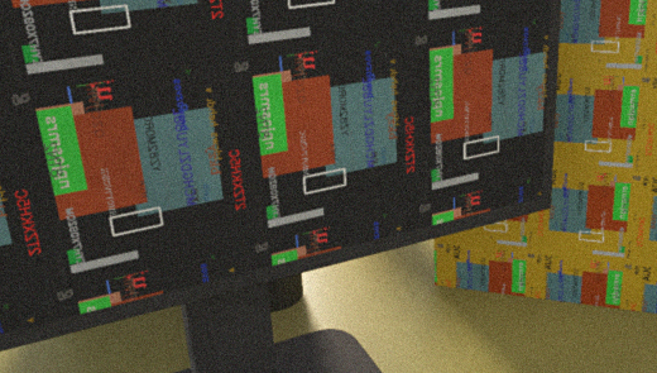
the box at (622,130) depth:
0.589 metres
pixel (110,278) or pixel (110,353) farther away:
Pixel (110,353)
distance from camera to pixel (359,56):
0.470 metres
est. distance the box at (622,130) to pixel (110,353):
0.458 metres
camera depth of pixel (300,71):
0.460 metres
point-to-point distance pixel (113,329)–pixel (110,278):
0.241 metres
pixel (359,56)–pixel (106,79) distance:
0.150 metres
